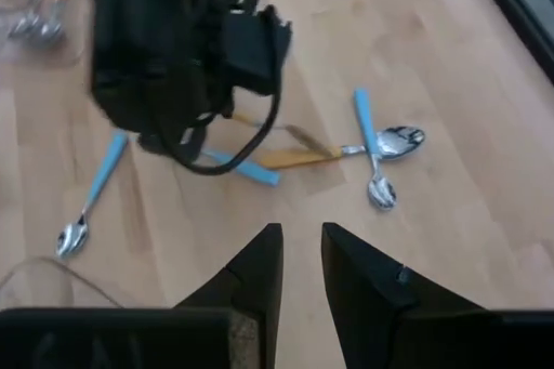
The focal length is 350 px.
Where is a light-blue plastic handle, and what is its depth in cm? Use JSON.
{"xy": [363, 100], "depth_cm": 43.7}
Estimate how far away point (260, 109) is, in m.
0.445
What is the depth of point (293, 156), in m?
0.422
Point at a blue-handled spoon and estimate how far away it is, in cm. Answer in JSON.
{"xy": [74, 235], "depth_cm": 38.9}
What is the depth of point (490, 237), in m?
0.381
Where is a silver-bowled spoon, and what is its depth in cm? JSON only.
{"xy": [381, 190], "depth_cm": 39.4}
